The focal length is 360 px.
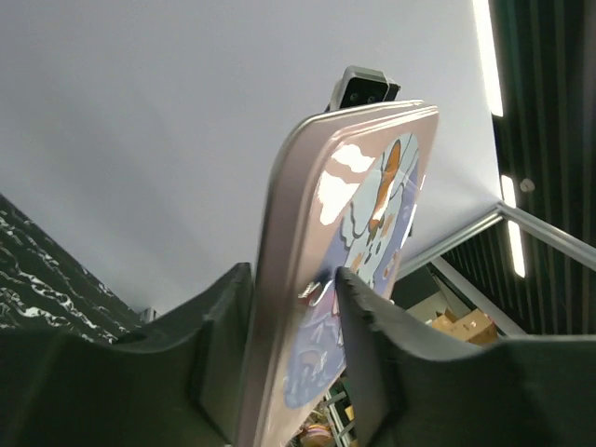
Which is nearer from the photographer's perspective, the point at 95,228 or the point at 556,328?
the point at 95,228

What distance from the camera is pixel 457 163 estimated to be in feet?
2.94

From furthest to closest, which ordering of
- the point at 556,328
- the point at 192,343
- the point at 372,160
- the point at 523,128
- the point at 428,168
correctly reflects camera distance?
the point at 556,328, the point at 523,128, the point at 428,168, the point at 372,160, the point at 192,343

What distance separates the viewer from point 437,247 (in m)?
1.00

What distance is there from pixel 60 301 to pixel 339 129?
0.64 m

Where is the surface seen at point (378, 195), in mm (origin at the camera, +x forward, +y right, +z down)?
(177, 39, -16)

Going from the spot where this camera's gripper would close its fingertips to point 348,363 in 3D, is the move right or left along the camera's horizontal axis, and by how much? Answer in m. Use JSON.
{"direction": "right", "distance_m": 0.018}

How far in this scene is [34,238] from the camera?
0.61 meters

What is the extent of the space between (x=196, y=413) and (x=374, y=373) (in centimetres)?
3.7

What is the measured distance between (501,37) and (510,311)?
3251 mm

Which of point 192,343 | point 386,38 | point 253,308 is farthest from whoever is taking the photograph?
point 386,38

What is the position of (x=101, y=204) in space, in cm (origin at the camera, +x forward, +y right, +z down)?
(71.5, -39.3, -4.5)

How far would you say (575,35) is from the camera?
1.88 metres

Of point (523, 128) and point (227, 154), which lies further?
point (523, 128)

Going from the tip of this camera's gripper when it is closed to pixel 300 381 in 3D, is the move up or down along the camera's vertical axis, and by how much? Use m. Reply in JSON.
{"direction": "down", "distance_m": 0.051}

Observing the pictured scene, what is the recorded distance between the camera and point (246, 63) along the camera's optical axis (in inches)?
25.97

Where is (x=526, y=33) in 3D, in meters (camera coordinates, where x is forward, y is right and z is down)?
(2.112, 1.336, -1.141)

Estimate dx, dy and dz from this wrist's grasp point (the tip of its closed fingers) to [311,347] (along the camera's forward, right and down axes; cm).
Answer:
(1.3, 0.7, 3.5)

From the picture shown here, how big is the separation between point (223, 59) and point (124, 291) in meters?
0.55

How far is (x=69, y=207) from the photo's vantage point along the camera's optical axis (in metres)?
0.70

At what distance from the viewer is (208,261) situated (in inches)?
33.33

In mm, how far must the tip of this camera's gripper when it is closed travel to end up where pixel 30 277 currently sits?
589

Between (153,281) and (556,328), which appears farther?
(556,328)

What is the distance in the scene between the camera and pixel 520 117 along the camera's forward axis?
8.246 feet

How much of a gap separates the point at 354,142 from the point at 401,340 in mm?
75

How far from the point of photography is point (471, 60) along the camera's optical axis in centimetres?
77.1

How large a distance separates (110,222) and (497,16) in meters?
2.55
